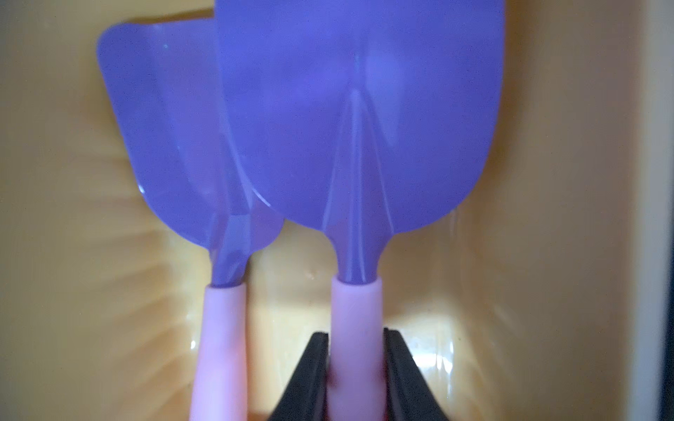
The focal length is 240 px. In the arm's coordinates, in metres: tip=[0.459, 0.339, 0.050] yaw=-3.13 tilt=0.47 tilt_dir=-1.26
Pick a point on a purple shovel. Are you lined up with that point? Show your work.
Purple shovel: at (357, 127)
Where the gripper would land: (358, 348)
Offset right in the image ≈ 0.001 m
Offset up in the image ≈ 0.075 m
Image right, in the arm's axes = (cos(yaw), sin(yaw)) = (cos(-3.13), sin(-3.13)) = (-1.000, -0.012)
Image up, in the arm's axes = (-sin(yaw), cos(yaw)) = (0.012, -1.000)
Move = offset right * image right + offset up * image up = 0.001 * (-1.000, -0.012) + 0.075 * (0.012, -1.000) = (0.000, -0.075) m
Goal = tip + move = (0.459, 0.339) + (0.000, -0.075) = (0.459, 0.264) m
Distance to move = sqrt(0.000^2 + (-0.075)^2) = 0.075 m
Lined up (within 0.02 m)? 0.075 >= 0.02, so no
